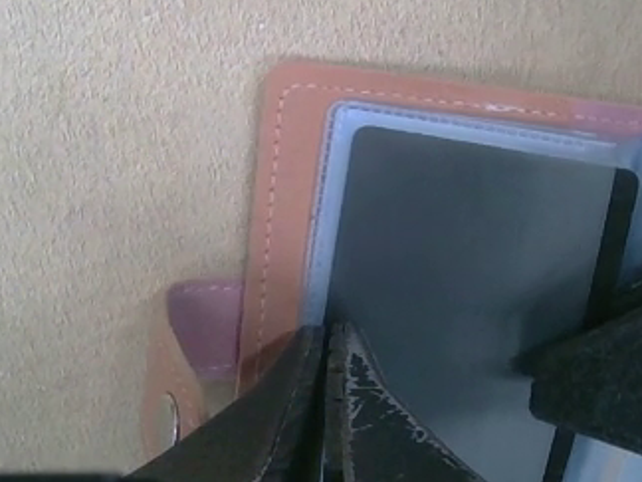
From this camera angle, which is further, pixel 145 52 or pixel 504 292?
pixel 504 292

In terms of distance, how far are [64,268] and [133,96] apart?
1.33 inches

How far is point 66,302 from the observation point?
14.5 cm

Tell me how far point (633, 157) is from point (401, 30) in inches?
2.16

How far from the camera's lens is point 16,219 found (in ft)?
0.457

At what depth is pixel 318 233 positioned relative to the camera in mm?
149

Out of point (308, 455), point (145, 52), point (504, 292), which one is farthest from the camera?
point (504, 292)

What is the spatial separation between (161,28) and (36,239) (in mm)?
44

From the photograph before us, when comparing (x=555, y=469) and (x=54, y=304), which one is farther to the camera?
(x=555, y=469)

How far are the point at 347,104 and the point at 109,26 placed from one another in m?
0.044

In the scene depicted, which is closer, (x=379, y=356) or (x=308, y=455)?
(x=308, y=455)

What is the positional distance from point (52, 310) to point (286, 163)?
51mm

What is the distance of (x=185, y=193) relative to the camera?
0.145 m

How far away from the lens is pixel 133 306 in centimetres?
14.8

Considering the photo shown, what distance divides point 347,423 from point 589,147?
0.089 metres

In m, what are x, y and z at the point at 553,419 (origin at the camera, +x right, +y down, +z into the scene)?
(0.043, 0.033, 0.139)

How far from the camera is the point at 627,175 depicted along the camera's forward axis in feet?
0.509

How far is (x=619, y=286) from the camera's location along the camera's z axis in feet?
0.521

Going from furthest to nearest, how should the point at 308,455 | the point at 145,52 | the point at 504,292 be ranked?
the point at 504,292 → the point at 145,52 → the point at 308,455

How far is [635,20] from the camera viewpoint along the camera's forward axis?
0.516 ft

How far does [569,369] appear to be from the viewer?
5.32 inches

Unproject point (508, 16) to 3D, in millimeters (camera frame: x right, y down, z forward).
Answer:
(38, -45, 151)

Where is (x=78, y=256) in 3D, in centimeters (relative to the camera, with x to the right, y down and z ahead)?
(-4.4, 0.3, 14.3)
